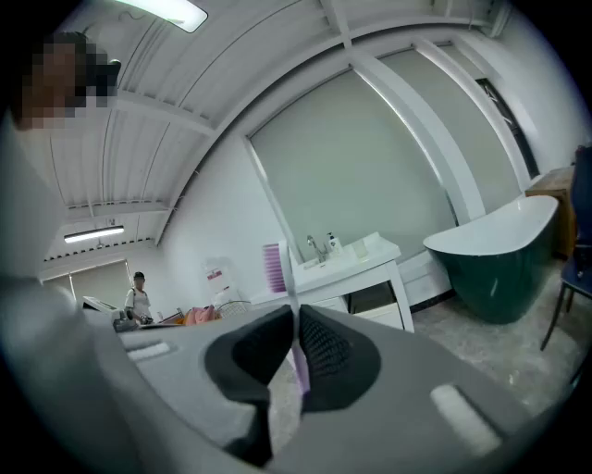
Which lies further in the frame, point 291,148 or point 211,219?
point 211,219

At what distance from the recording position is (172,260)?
2.584m

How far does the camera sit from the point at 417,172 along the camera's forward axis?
96.7 centimetres

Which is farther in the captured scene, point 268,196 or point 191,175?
point 191,175

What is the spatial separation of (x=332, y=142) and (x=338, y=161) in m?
0.222

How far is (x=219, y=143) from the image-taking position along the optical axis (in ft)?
5.182

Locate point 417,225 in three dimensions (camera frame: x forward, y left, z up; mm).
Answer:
(1027, -1080, 98)

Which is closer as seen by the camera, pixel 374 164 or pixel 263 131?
pixel 374 164

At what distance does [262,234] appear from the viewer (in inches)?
57.02

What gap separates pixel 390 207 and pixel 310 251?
2.888 ft

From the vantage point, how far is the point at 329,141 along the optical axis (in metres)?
1.225

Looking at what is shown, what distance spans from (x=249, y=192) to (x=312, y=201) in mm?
694

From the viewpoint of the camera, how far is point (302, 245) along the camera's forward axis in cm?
146.1

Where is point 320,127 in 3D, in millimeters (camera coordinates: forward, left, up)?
(1236, -242, 1141)

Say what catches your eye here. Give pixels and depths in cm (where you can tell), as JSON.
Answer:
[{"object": "cup", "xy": [361, 246], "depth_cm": 80.1}, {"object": "toothbrush", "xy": [277, 268]}]

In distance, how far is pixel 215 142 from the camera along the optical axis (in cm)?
160.8

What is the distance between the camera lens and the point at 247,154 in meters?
1.412

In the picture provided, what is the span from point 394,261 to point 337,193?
2.820 ft
